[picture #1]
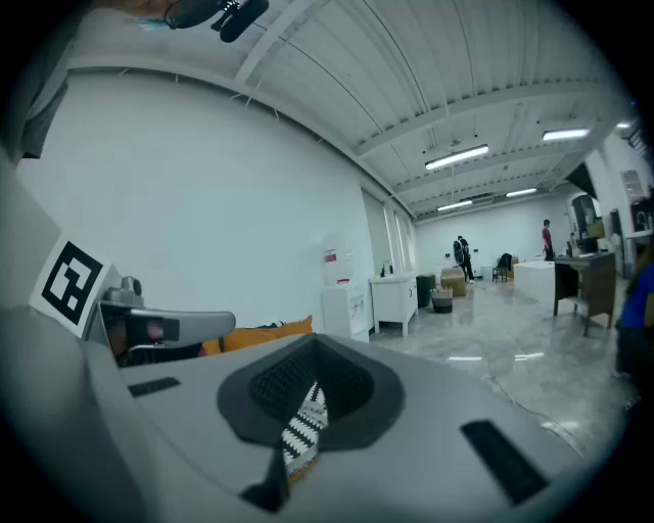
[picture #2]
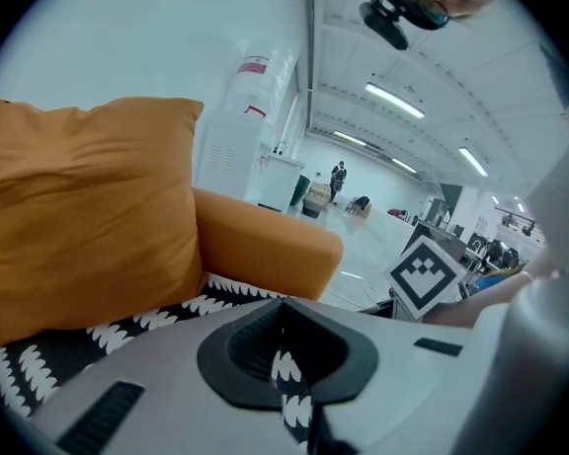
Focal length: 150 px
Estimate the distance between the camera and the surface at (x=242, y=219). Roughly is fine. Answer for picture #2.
Maybe 26 cm.

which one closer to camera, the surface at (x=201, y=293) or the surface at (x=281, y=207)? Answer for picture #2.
The nearer one is the surface at (x=201, y=293).

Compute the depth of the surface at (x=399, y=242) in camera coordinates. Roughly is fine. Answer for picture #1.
330 cm.

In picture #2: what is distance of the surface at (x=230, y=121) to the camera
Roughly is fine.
The camera is 57 cm from the surface at (x=230, y=121).

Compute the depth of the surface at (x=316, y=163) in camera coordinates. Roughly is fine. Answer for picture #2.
I'd say 437 cm.

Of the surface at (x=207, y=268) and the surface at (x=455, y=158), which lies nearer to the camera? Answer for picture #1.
The surface at (x=207, y=268), it seems.

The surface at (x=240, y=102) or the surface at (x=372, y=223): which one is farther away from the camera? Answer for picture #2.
The surface at (x=372, y=223) is further.

